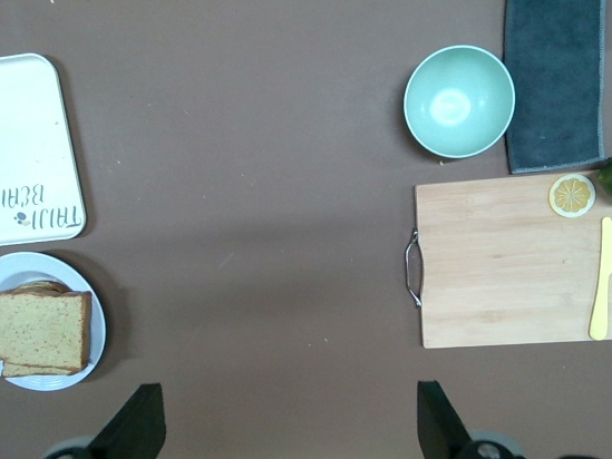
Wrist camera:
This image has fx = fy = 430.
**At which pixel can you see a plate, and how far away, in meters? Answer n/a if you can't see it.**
<1, 276>, 0.66 meters

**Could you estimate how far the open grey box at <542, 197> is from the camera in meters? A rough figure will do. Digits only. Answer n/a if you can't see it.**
n/a

